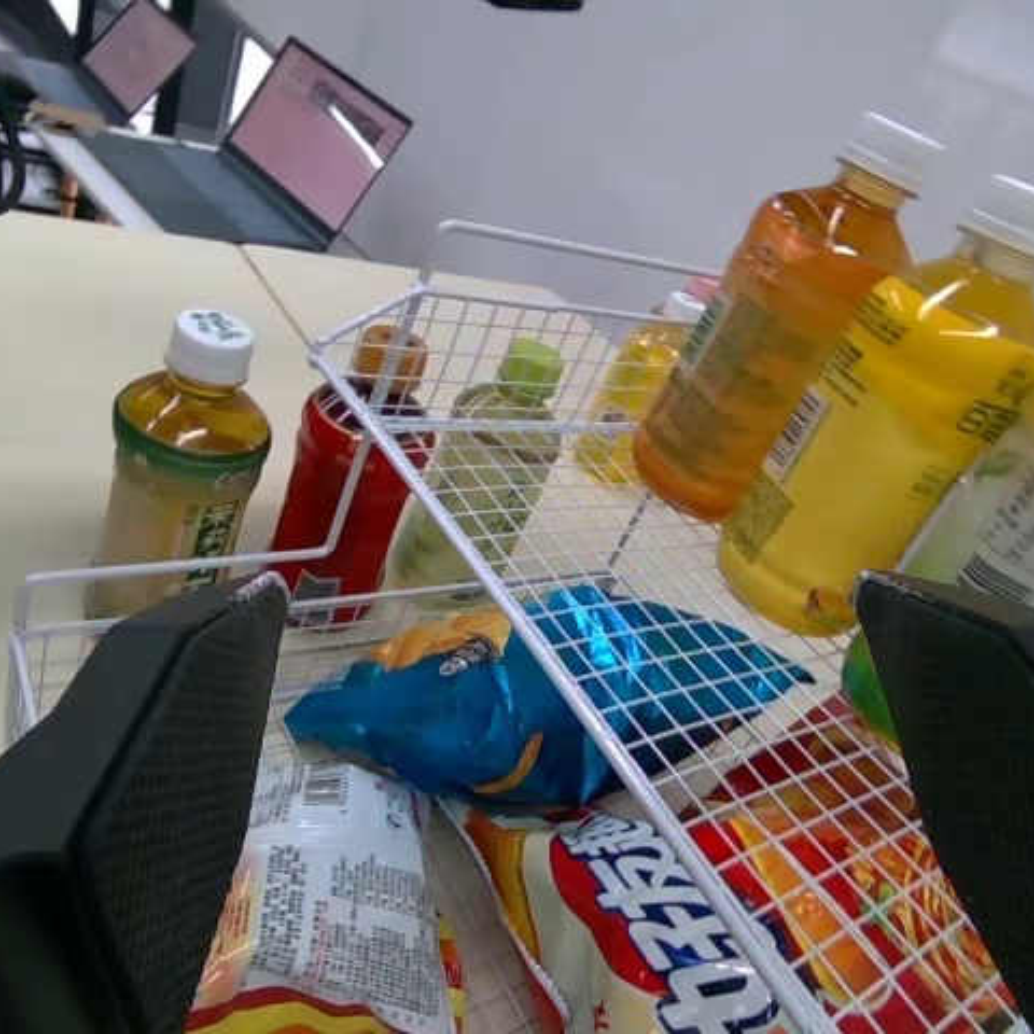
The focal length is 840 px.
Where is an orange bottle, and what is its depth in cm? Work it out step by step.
Pixel: (817, 246)
Endpoints: (654, 489), (909, 129)
Size in pixels = √((909 - 654)² + (489 - 129)²) = 441 px
Real size ≈ 14.9 cm
Depth = focal length × real size / size in pixels = 840 × 14.9 / 441 = 28.4 cm
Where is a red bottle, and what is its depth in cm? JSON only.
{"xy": [328, 431], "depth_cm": 36.0}
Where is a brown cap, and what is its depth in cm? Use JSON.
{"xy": [410, 367], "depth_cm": 32.3}
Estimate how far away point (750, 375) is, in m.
0.297
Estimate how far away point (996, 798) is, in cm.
7.6
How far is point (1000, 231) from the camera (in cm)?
23.0
